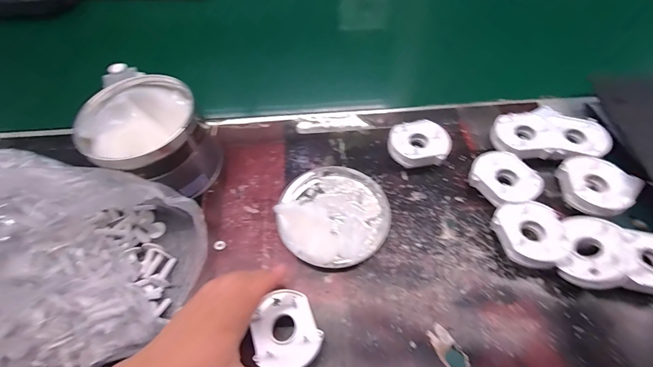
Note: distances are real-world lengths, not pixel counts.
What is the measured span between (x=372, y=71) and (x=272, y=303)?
0.93 meters

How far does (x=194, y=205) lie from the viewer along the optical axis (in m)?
0.35

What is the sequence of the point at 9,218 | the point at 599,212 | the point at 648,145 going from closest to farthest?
1. the point at 9,218
2. the point at 599,212
3. the point at 648,145

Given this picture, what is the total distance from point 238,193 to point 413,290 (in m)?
0.24

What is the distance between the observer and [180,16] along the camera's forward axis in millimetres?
774

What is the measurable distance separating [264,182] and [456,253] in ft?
0.82

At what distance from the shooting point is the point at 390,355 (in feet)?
1.04

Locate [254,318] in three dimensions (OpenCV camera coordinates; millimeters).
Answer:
(-69, 129, 314)

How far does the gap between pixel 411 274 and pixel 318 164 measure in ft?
0.60

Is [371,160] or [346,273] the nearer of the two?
[346,273]

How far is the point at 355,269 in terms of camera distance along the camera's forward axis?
36.4cm

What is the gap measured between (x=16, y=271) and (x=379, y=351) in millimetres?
352

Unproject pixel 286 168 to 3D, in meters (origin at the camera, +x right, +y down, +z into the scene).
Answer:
(-0.053, -0.020, 0.442)

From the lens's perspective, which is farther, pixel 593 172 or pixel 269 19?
pixel 269 19

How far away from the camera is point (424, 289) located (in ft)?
1.15

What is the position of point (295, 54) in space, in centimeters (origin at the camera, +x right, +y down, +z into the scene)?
(-8.9, -37.4, 95.2)

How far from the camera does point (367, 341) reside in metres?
0.32

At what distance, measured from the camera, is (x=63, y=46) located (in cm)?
80.8

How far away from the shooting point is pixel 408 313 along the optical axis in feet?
1.10

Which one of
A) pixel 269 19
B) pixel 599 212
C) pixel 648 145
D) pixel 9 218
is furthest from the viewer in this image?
pixel 269 19

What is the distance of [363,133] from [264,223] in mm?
188

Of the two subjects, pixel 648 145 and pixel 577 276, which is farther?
pixel 648 145

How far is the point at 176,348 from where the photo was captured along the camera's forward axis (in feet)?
0.90
